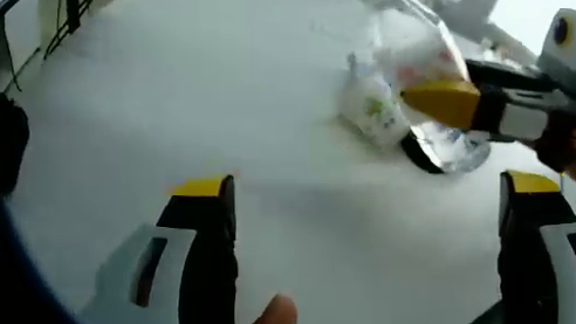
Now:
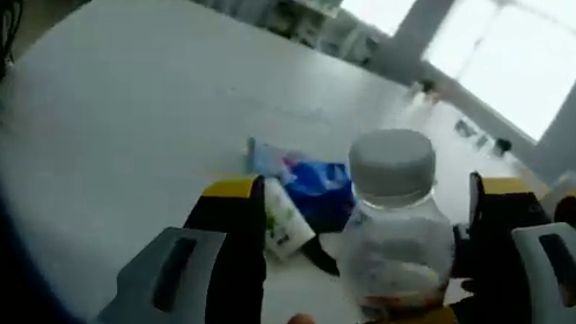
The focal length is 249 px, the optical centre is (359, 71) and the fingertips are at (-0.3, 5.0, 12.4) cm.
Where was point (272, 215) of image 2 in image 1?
[379, 101]
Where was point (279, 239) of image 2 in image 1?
[385, 122]
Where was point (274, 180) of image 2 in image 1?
[378, 76]
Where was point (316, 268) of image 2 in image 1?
[411, 162]
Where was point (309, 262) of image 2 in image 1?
[405, 156]
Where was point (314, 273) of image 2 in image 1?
[409, 166]
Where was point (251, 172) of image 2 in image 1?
[351, 82]
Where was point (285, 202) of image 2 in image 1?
[389, 93]
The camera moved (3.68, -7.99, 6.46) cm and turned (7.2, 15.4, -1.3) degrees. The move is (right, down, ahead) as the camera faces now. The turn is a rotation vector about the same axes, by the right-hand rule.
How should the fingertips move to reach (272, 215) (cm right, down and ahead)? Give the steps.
Match in image 1: (379, 101)
Lens distortion: too large to triangulate
Estimated depth ≈ 21.6 cm
Right of the camera ≈ -9.0 cm
Down from the camera ≈ 14.9 cm
From the fingertips = (right, down, depth) − fingertips = (-9.0, 14.9, 21.6) − (-0.3, 5.0, 12.4) = (-8.7, 9.9, 9.2) cm
Between the fingers? no
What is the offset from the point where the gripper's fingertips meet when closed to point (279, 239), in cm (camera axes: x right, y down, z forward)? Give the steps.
Match in image 1: (385, 122)
Lens distortion: too large to triangulate
Estimated depth ≈ 20.5 cm
Right of the camera ≈ -8.3 cm
Down from the camera ≈ 17.3 cm
From the fingertips = (right, down, depth) − fingertips = (-8.3, 17.3, 20.5) − (-0.3, 5.0, 12.4) = (-8.0, 12.3, 8.1) cm
Between the fingers? no
